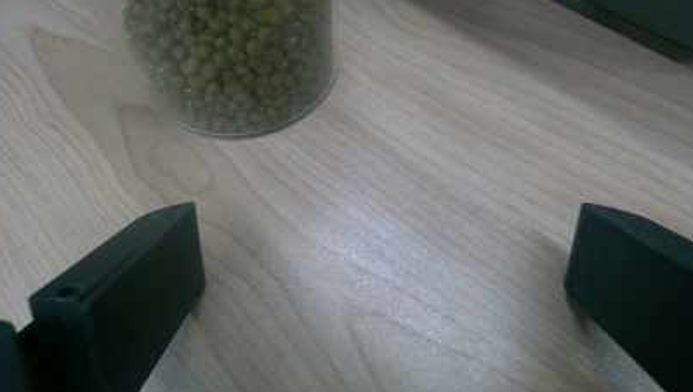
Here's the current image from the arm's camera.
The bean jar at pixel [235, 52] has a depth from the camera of 9.2 centimeters.
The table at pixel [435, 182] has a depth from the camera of 10.7 centimeters.
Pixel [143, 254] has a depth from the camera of 6.4 centimeters.
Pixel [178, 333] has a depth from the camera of 9.0 centimeters.
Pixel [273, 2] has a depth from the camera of 8.6 centimeters.
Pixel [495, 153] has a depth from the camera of 11.1 centimeters.
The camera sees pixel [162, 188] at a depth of 10.9 centimeters.
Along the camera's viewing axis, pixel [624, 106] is 11.7 centimeters out.
